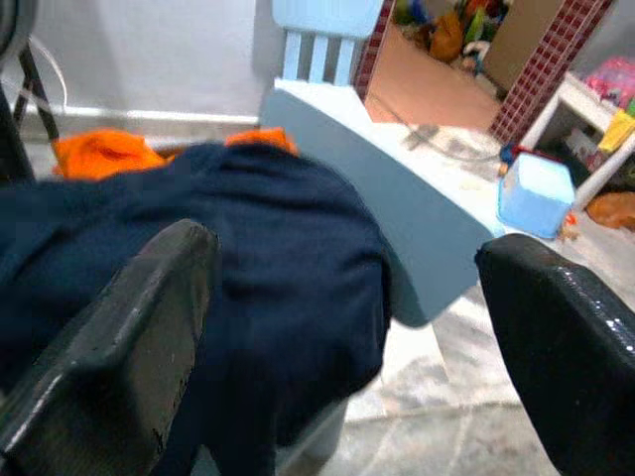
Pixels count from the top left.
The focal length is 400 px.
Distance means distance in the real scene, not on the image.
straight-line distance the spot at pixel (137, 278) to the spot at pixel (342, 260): 338 millimetres
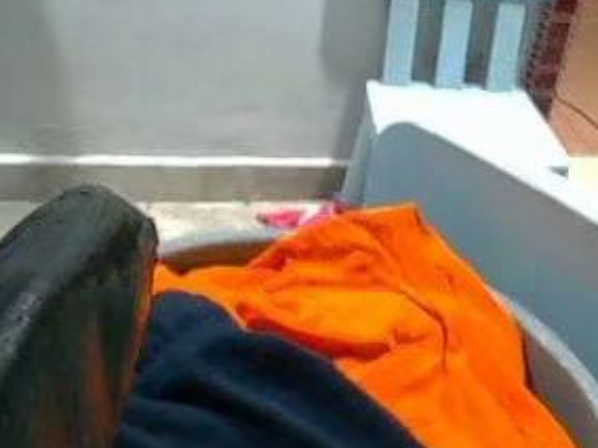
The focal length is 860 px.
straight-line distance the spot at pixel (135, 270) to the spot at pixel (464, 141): 483 millimetres
